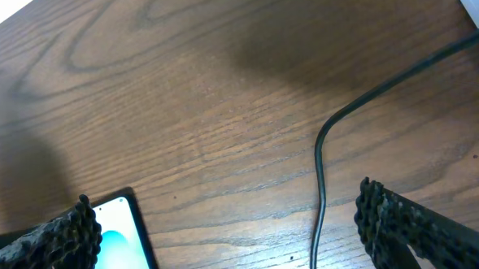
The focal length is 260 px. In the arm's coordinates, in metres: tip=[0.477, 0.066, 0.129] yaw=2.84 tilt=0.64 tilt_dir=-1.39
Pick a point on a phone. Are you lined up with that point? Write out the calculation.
Phone: at (127, 252)
Where the gripper would land if lowered straight down: (270, 183)
Error right in the picture ~ -0.136 m
Error up in the picture ~ -0.071 m
Picture right, in the arm's axes = (cos(yaw), sin(yaw)) = (cos(2.84), sin(2.84)) = (-0.955, 0.297)
Picture up, in the arm's axes = (-sin(yaw), cos(yaw)) = (-0.297, -0.955)
Move = error right * picture right + error up * picture up = -0.136 * (-0.955, 0.297) + (-0.071) * (-0.297, -0.955) = (0.151, 0.027) m
New position = tip + move = (0.477, 0.066) + (0.151, 0.027) = (0.628, 0.093) m
Distance to move = sqrt(0.151**2 + 0.027**2) = 0.153 m
Lined up (within 0.02 m)? 0.153 >= 0.02, so no
